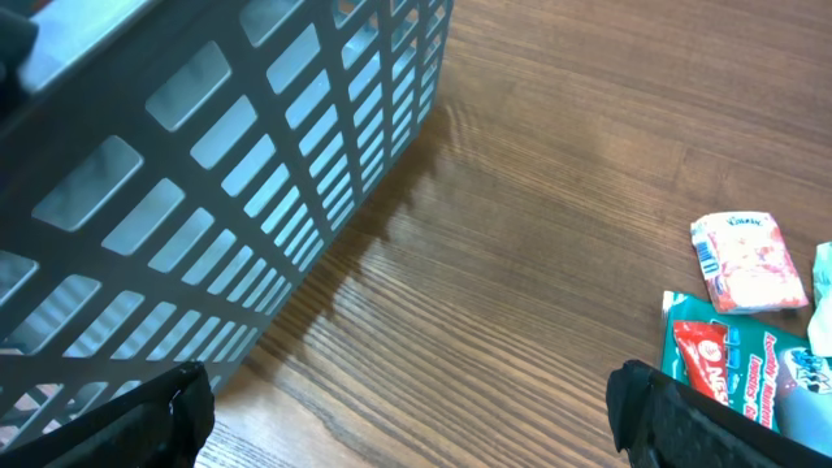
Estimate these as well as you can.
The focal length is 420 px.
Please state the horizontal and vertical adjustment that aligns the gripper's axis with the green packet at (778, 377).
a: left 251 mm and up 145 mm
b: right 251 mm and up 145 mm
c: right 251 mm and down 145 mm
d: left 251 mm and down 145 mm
c
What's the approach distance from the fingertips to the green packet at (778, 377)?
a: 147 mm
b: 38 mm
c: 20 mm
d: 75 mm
a
